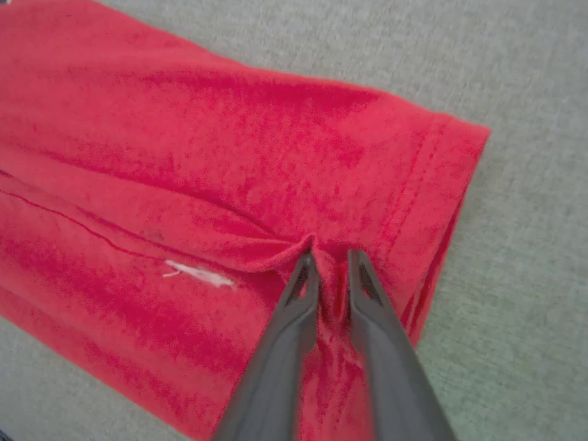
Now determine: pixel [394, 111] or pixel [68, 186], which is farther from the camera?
pixel [68, 186]
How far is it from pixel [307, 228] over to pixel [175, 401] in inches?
3.2 in
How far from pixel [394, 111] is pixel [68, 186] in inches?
5.2 in
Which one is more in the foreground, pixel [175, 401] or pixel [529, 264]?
pixel [529, 264]
